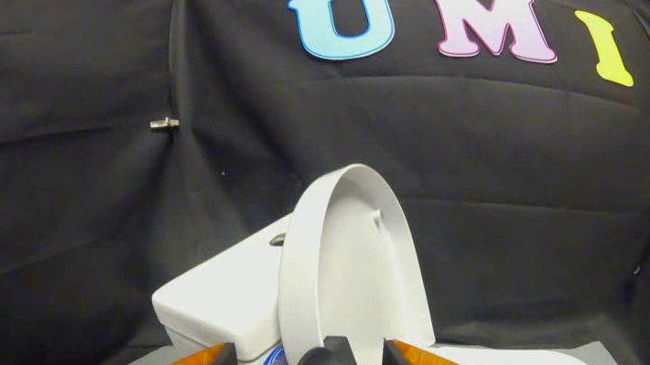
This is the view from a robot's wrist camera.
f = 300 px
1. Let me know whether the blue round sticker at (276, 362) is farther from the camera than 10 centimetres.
yes
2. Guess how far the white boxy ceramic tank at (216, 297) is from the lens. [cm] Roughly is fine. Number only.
19
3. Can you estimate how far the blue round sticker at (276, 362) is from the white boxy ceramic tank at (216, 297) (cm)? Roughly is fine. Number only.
7
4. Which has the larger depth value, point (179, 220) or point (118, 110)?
point (179, 220)
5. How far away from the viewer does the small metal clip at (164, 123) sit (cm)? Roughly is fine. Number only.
91
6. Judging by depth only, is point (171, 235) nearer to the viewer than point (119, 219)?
no
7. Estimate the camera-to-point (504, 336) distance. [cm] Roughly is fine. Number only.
77
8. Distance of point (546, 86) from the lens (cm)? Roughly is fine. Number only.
62
